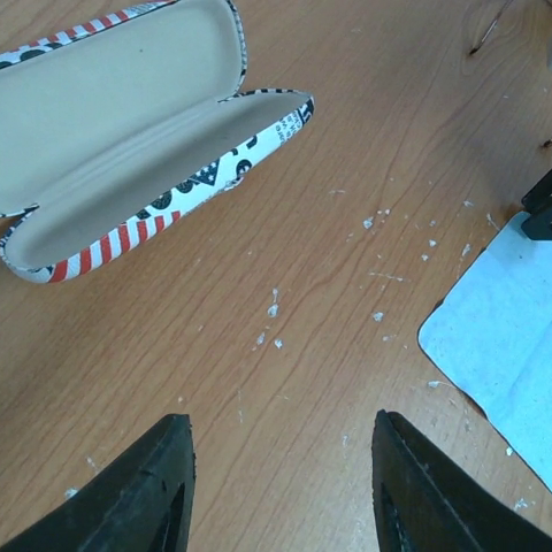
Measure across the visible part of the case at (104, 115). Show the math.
True span ≈ 9.1 cm
Opposite edges: (57, 33), (168, 225)
Span in the image = √((168 − 57)² + (225 − 33)²) = 222 px
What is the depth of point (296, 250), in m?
0.242
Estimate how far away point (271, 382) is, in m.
0.214
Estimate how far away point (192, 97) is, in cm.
23.7
